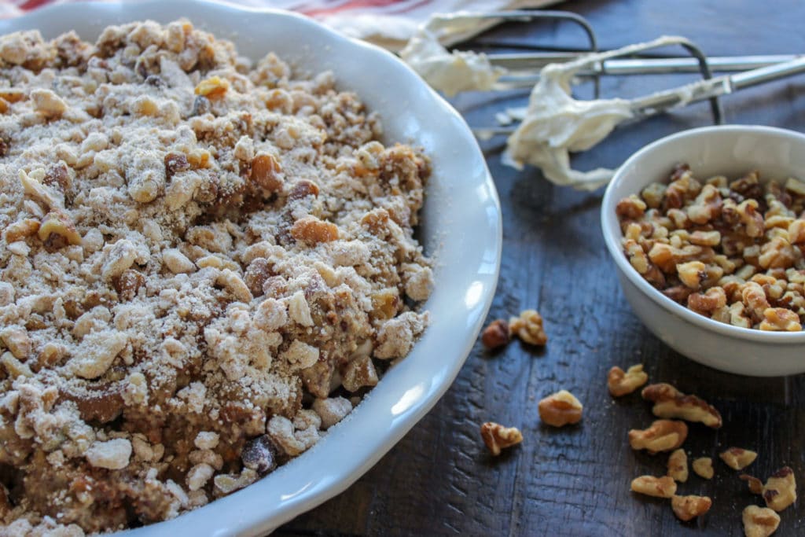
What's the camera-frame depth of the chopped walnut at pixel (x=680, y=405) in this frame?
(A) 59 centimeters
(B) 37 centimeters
B
